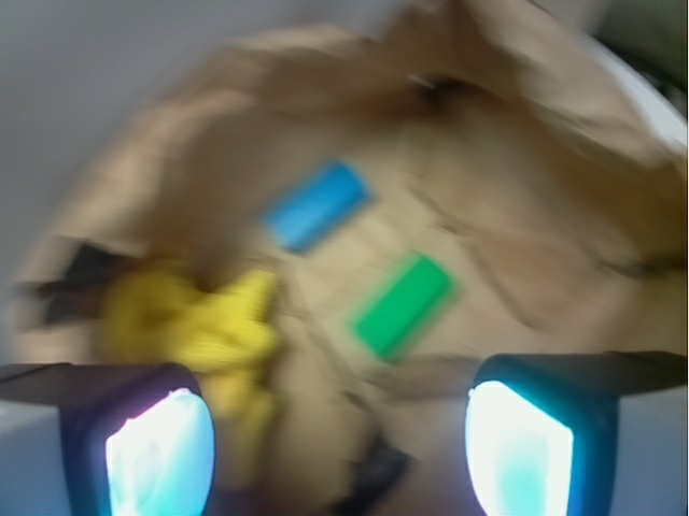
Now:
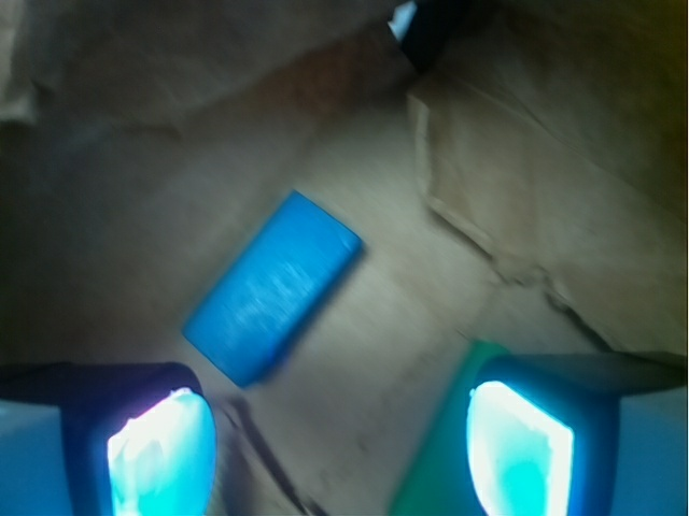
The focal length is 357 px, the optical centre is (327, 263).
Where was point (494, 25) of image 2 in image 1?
[464, 87]
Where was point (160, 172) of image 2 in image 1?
[271, 133]
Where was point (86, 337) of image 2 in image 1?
[214, 210]
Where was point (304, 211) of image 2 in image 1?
[339, 169]
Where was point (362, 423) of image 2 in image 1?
[346, 285]
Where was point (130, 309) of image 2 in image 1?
[238, 202]
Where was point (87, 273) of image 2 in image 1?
[224, 176]
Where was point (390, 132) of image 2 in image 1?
[397, 136]
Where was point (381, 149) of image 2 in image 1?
[390, 145]
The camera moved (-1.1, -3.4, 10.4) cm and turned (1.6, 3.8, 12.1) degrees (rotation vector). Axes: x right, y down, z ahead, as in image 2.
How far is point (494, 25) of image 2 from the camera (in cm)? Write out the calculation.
Match in image 1: (464, 87)
Lens distortion: too large to triangulate
Depth ~ 11.3 cm
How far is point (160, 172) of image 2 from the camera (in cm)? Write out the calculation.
Match in image 1: (271, 133)
Lens distortion: small
Without the rotation = (271, 133) rotated by (-1.6, -3.8, -12.1) degrees = (222, 159)
Shift in x = 222 - 160 = 62 px
Pixels from centre = 222 - 327 = -105 px
Depth = (focal length * move right - pixels from centre * move ahead) / shift = (357 * (-1.1) - (-105) * 10.4) / 62 = (-392.7 - (-1092)) / 62 = 699.3 / 62 = 11.3 cm
